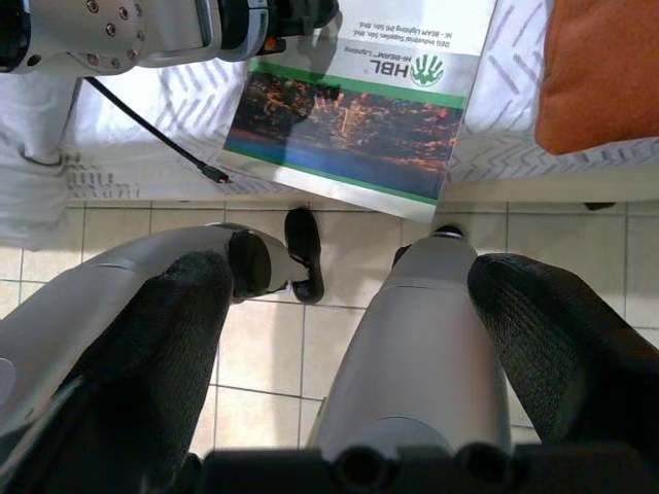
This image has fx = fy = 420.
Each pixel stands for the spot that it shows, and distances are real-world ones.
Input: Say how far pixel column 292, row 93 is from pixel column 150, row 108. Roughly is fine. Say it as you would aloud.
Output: seventeen centimetres
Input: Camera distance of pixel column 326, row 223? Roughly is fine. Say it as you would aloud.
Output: eighty-two centimetres
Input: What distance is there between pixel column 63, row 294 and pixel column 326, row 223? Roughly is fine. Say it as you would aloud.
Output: fifty-eight centimetres
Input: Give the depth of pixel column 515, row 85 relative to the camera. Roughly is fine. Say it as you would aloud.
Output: thirty-three centimetres
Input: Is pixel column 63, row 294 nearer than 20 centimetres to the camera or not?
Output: no
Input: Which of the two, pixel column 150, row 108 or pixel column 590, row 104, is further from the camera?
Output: pixel column 150, row 108
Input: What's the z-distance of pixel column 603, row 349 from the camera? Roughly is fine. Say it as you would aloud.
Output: six centimetres
